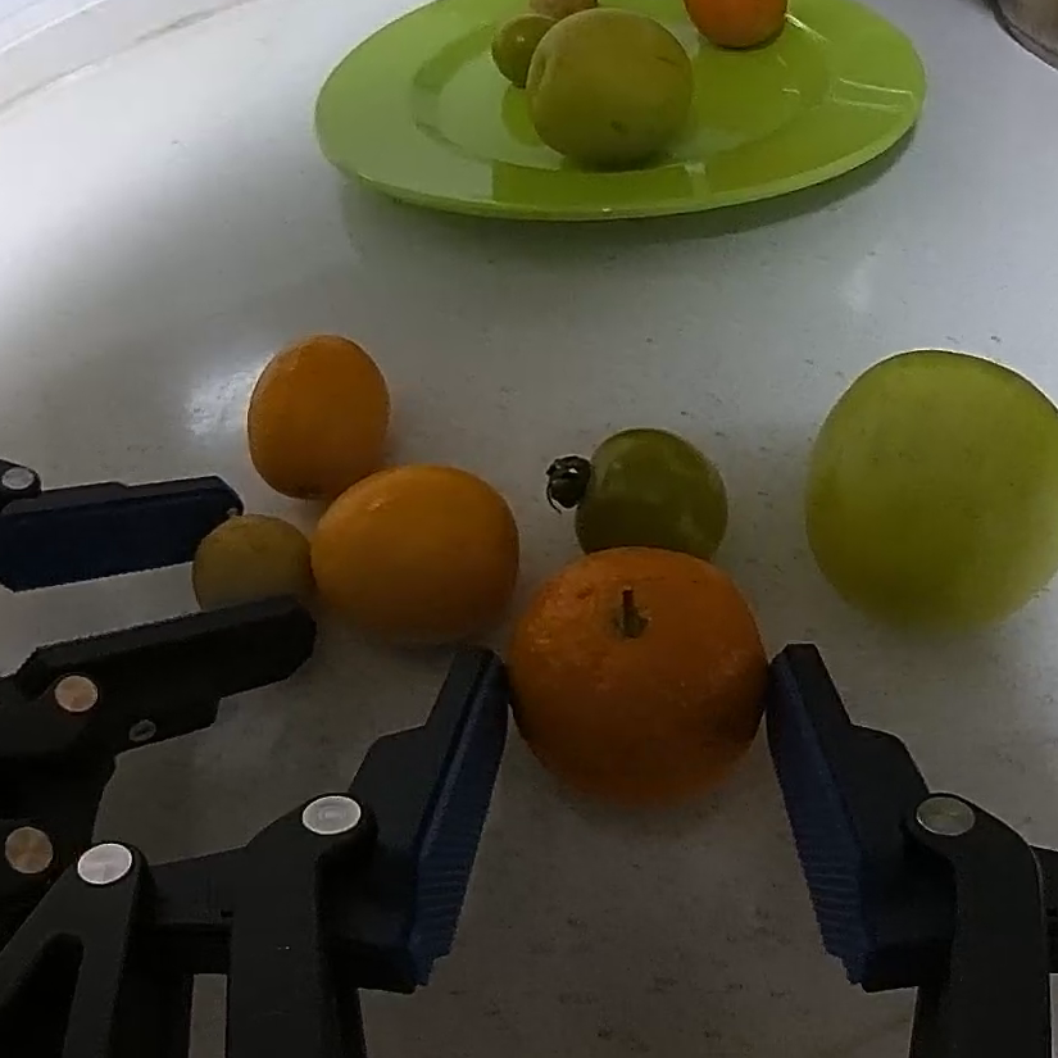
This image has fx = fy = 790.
[request] With col = int(2 * x / width), which index would the yellow fruit at pixel x=257, y=557 get, column 0 or column 1?
[reply] column 0
[request] Treating the picture as a map oriented with south at the top, which is further south: the orange at pixel x=635, y=649 or the small greenish fruit at pixel x=649, y=487?
[reply] the small greenish fruit
[request] In normalised coordinates running from -1 at the right edge to +1 at the left edge, is the yellow fruit at pixel x=257, y=557's horizontal coordinate positive or negative?
[reply] positive
[request] Taking the top-left corner as the origin, which would have the maximum y pixel coordinate, the small greenish fruit at pixel x=649, y=487 or the orange at pixel x=635, y=649?
[reply] the orange
